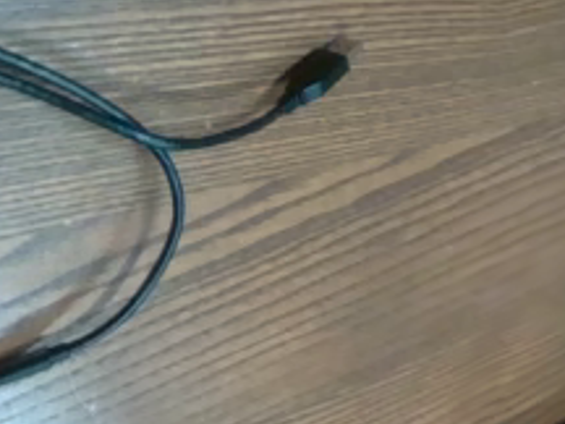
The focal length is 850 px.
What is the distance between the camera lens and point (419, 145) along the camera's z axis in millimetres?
417

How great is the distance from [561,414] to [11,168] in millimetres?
387

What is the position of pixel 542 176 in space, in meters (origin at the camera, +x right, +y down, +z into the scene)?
(0.144, -0.020, 0.472)

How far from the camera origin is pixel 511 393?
51.1 cm

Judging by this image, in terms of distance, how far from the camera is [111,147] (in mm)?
331

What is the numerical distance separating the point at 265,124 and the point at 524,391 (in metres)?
0.261

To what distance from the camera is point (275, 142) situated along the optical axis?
37.2 centimetres

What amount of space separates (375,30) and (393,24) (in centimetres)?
1.1

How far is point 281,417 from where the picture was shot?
1.375ft

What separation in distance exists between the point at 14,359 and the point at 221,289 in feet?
0.299

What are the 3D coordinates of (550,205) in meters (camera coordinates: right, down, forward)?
(0.152, -0.004, 0.483)

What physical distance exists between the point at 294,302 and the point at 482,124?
135mm

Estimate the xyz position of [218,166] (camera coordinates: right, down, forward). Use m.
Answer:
(-0.027, -0.020, 0.359)

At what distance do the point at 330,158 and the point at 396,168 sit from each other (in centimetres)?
4.0

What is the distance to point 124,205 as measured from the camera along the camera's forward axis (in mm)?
342

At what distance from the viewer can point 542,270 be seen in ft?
1.628

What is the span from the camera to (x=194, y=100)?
344mm

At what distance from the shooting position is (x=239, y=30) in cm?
34.5
